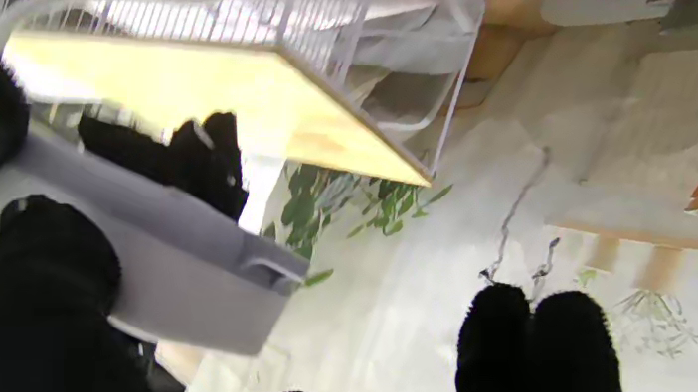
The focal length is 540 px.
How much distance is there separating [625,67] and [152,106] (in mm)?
562

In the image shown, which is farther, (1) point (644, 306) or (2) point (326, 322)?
(2) point (326, 322)

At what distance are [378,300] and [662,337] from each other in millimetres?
358

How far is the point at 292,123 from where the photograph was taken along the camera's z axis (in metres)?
0.45

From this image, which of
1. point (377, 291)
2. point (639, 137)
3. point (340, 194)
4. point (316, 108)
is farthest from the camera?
point (340, 194)

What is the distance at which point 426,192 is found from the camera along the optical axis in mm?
799

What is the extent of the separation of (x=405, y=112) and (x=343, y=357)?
1.366ft

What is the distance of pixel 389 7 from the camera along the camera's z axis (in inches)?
24.12

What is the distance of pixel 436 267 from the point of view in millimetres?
715

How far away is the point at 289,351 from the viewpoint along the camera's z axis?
0.83m

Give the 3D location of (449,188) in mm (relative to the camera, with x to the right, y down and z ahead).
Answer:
(141, -9, 771)

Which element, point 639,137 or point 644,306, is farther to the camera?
point 639,137

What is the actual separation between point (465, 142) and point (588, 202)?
0.22 meters

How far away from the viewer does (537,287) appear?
609mm

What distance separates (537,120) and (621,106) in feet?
0.34

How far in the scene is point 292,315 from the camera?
34.06 inches

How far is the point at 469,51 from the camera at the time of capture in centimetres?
89.0

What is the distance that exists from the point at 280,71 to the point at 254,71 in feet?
0.08

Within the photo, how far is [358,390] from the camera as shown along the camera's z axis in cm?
70.7

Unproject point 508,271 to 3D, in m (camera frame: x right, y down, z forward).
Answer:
(0.190, 0.091, 0.644)

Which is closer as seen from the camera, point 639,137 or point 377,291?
point 639,137

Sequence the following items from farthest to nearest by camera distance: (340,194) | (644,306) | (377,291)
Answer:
(340,194) → (377,291) → (644,306)

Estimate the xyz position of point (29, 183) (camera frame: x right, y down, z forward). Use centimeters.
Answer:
(-7.3, -0.3, 12.4)
